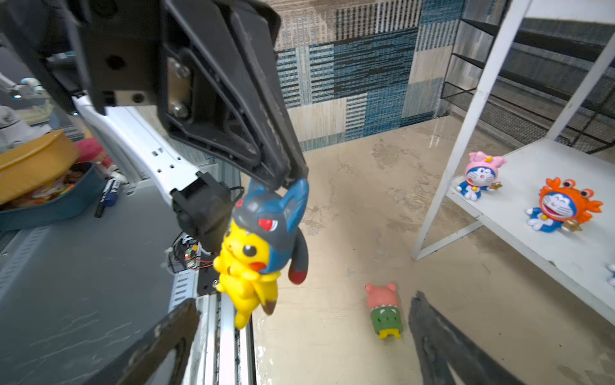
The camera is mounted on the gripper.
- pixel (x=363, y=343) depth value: 304 mm.
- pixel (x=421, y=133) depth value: 666 mm.
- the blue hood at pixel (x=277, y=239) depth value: 95 mm.
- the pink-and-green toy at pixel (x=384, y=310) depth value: 294 mm.
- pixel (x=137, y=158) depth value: 331 mm.
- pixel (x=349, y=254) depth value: 404 mm.
